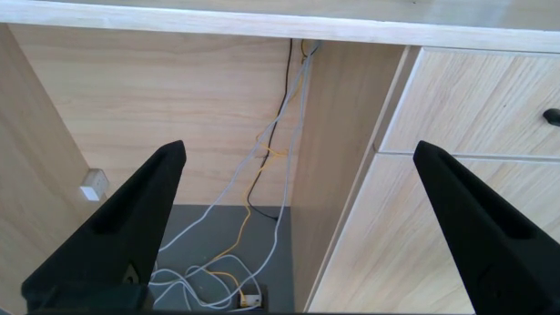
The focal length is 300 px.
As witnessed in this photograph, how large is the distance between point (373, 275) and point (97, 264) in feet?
1.935

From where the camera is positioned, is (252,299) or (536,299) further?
(252,299)

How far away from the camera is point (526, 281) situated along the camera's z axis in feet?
0.236

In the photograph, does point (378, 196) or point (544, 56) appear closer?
point (544, 56)

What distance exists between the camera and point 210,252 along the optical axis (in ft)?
3.389

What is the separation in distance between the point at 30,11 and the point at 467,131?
0.433 meters

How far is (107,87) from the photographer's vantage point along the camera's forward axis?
2.575ft

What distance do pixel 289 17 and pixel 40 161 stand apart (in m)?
0.827

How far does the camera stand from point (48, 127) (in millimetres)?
799

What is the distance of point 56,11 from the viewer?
0.794 ft

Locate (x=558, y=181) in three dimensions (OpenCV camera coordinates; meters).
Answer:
(0.396, 0.034, 0.428)

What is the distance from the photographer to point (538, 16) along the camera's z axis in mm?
267

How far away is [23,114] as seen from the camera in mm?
719

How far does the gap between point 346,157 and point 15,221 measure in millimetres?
785

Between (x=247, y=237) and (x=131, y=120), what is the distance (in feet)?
1.773

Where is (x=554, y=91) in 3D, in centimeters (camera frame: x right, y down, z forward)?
(27.3, -6.6, 30.2)

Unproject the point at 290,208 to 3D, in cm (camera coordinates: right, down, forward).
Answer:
(3.6, 20.0, 114.5)

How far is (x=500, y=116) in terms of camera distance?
1.067 feet

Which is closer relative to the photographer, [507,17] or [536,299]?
[536,299]

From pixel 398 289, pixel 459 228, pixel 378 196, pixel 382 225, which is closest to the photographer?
pixel 459 228

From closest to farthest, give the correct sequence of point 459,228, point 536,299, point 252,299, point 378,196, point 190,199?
point 536,299 < point 459,228 < point 378,196 < point 252,299 < point 190,199

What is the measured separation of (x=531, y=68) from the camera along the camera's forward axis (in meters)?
0.281

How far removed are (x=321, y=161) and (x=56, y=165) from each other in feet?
2.429
